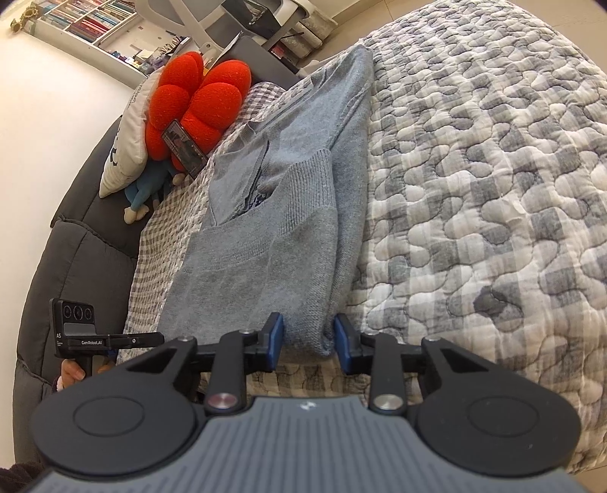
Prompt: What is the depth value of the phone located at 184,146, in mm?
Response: 625mm

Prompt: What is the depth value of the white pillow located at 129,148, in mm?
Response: 655mm

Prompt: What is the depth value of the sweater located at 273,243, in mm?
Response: 221mm

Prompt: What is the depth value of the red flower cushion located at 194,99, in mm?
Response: 622mm

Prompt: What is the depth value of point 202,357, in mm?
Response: 84mm

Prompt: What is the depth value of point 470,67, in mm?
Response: 177mm

